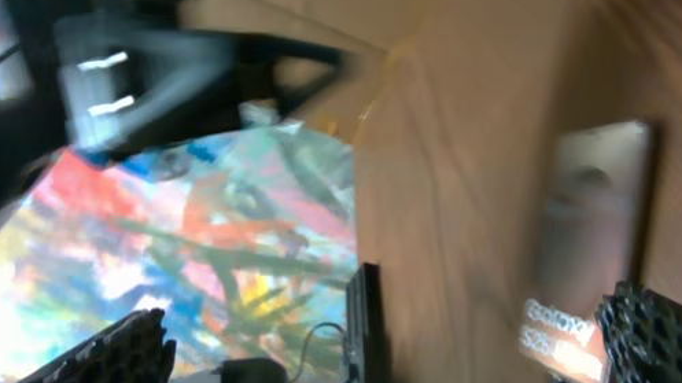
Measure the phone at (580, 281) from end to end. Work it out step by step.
True size ≈ 16.1 cm
Endpoints: (561, 376), (613, 125)
Size in pixels = √((613 - 561)² + (376 - 125)²) = 256 px
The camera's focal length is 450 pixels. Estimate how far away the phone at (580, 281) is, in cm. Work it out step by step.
Depth = focal length × true size / size in pixels = 450 × 16.1 / 256 = 28.3 cm
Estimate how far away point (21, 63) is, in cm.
27.8
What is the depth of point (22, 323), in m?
1.307
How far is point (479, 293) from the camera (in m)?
0.379
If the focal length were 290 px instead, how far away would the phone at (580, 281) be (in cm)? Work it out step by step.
Depth = focal length × true size / size in pixels = 290 × 16.1 / 256 = 18.2 cm
